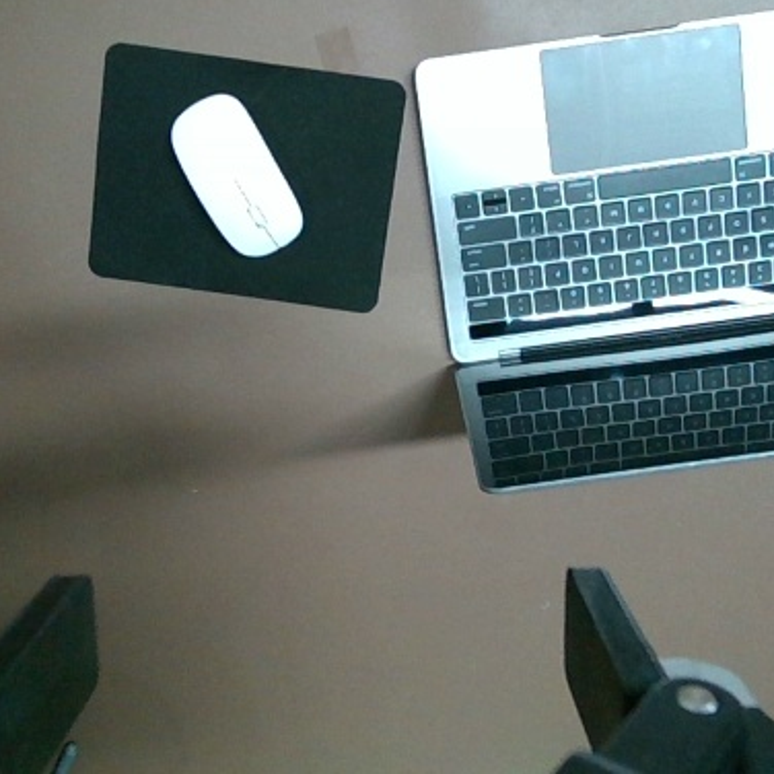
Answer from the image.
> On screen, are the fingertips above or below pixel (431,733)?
Above
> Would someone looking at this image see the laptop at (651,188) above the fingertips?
Yes
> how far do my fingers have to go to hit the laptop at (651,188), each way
Right: 19.1 cm, then up: 9.7 cm, then forward: 38.8 cm
